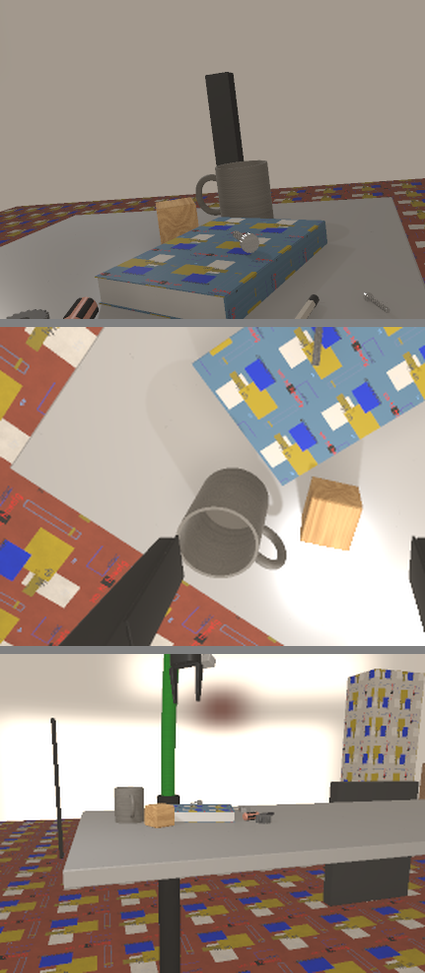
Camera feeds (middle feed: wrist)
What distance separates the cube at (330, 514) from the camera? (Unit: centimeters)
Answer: Around 41.8 cm
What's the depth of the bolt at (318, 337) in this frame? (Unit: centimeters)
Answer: Around 36.0 cm
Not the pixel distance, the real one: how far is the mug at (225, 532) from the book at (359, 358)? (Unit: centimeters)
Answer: Around 24.2 cm
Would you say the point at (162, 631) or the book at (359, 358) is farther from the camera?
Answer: The point at (162, 631)
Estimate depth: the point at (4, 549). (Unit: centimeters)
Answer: Around 161.1 cm
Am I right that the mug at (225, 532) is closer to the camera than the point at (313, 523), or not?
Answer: Nope
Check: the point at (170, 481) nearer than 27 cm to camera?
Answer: Nope
